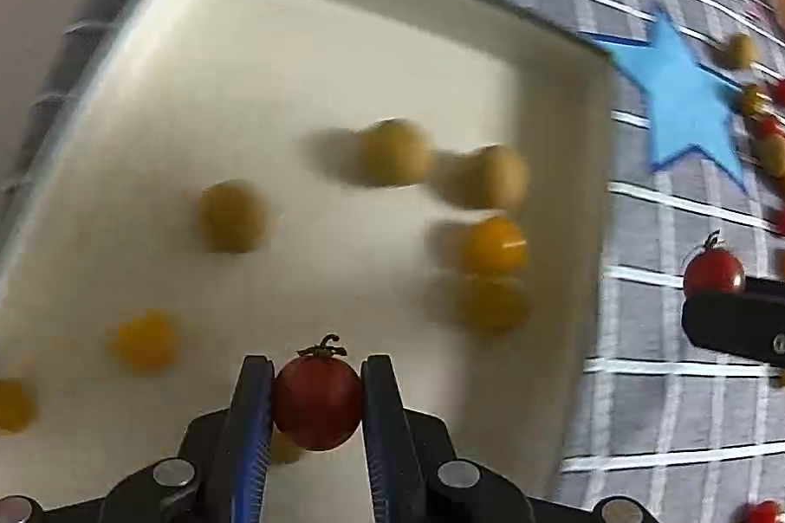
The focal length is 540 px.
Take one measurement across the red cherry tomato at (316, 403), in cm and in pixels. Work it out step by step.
Physical span ≈ 2.3 cm
Edge pixels: (294, 356), (338, 447)
Span in the image = √((338 - 294)² + (447 - 356)²) = 101 px
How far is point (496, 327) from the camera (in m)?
0.192
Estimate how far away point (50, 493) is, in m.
0.169
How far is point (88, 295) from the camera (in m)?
0.194
